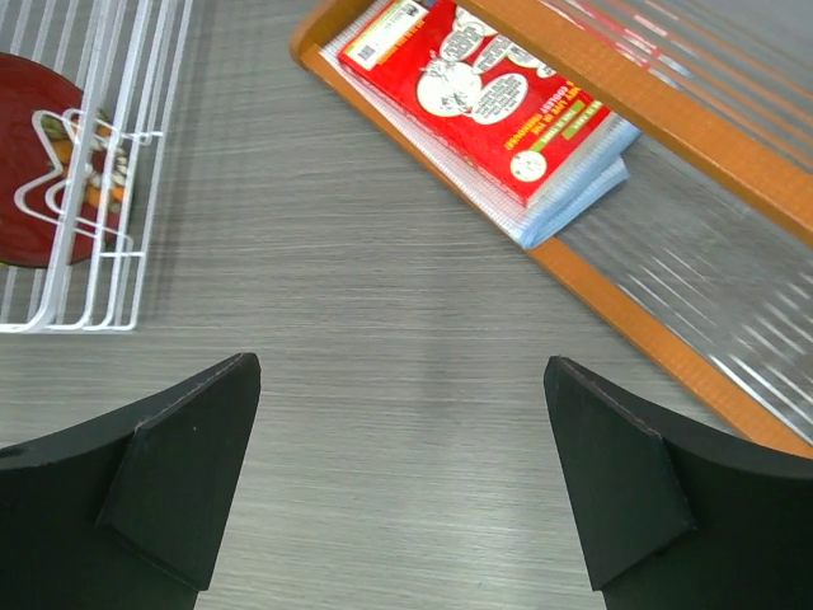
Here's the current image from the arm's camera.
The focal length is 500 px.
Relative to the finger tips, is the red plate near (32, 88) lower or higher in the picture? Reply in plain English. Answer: The red plate near (32, 88) is higher in the picture.
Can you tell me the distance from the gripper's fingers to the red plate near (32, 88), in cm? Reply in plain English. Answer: Distance from the fingertips to the red plate: 40.1 centimeters.
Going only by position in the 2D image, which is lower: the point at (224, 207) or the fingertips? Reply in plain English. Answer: The fingertips are lower in the 2D image.
